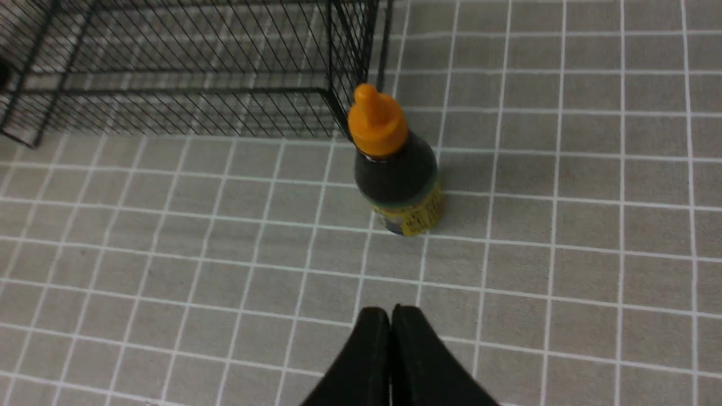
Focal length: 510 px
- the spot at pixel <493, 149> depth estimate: 43 centimetres
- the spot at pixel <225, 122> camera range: 50 centimetres
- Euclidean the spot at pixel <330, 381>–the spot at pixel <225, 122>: 45 centimetres
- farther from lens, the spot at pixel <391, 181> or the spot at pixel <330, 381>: the spot at pixel <391, 181>
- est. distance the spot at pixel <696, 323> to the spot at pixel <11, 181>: 63 centimetres
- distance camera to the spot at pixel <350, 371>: 9 centimetres
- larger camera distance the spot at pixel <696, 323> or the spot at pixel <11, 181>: the spot at pixel <11, 181>
